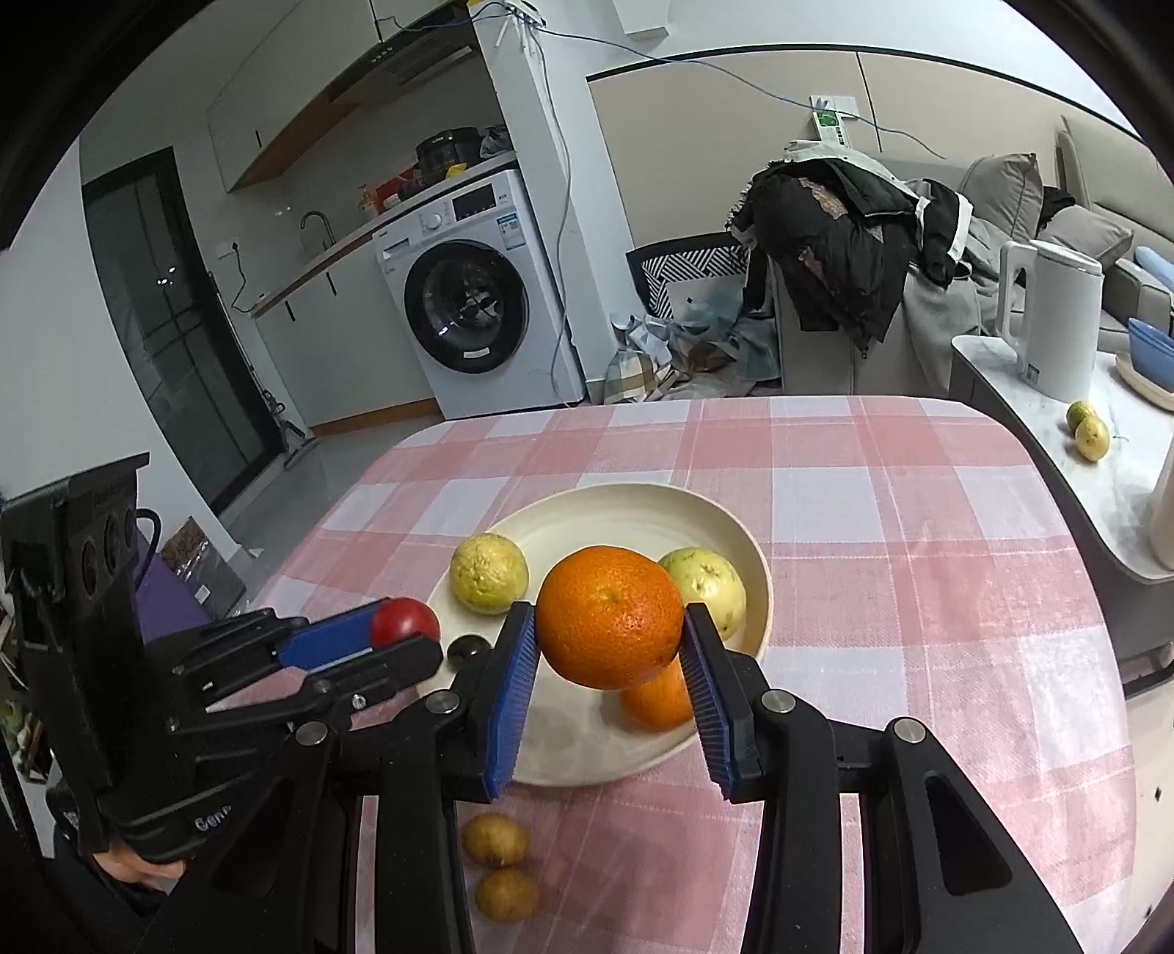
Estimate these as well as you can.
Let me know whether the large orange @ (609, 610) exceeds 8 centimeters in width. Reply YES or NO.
NO.
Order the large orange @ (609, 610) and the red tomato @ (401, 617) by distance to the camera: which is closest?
large orange
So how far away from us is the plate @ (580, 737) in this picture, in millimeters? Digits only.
195
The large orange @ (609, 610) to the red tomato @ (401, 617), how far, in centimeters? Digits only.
8.6
